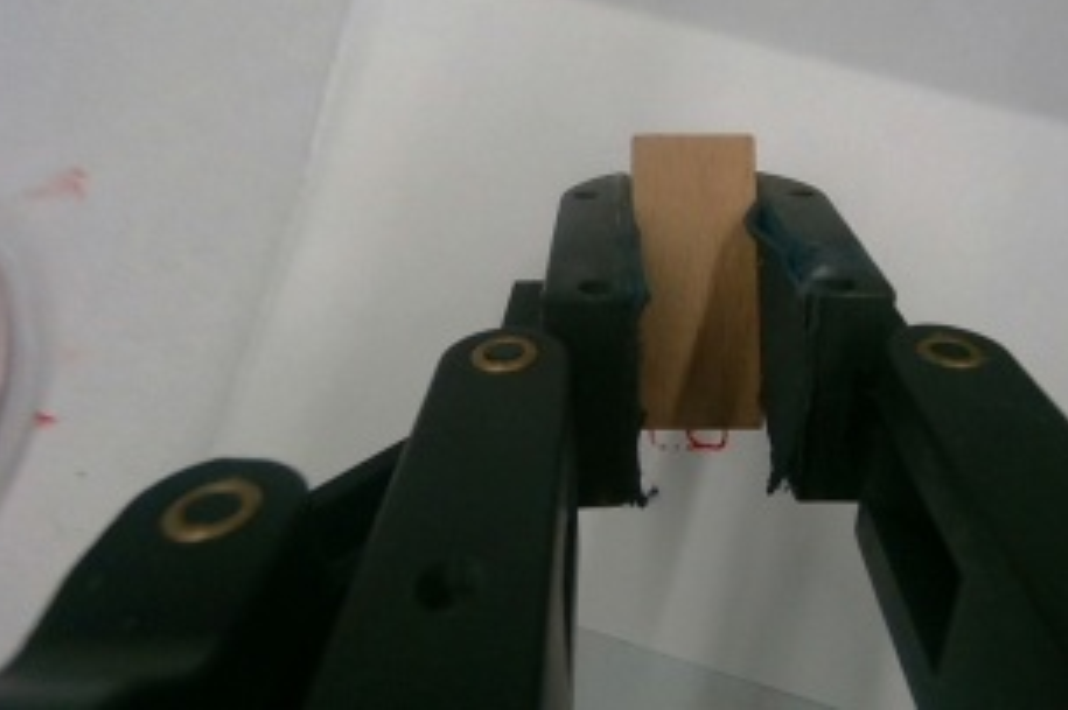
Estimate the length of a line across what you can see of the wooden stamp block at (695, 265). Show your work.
Actual size: about 4.0 cm
Opposite edges: (692, 133), (700, 426)
Apparent size = sqrt((700 - 692)^2 + (426 - 133)^2) = 293 px
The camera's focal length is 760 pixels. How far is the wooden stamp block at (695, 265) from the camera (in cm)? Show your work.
Depth = focal length * actual size / apparent size = 760 * 4.0 / 293 = 10.4 cm
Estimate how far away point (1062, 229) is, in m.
0.134
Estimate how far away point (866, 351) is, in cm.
8.3
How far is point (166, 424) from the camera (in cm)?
13.0
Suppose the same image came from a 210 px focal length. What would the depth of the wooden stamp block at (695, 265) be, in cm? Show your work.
Depth = focal length * actual size / apparent size = 210 * 4.0 / 293 = 2.9 cm
